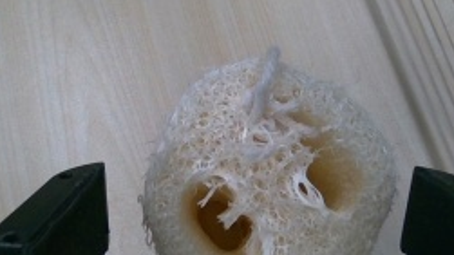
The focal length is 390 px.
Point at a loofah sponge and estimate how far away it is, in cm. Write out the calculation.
Position in the image: (266, 187)
Edge pixels: (169, 128), (366, 254)
Span in the image = √((366 − 169)² + (254 − 128)²) = 234 px
Physical span ≈ 5.7 cm
Depth = focal length × physical span / span in the image = 390 × 5.7 / 234 = 9.5 cm
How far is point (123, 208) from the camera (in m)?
0.18
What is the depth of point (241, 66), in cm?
9.4
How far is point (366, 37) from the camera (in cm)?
18.0
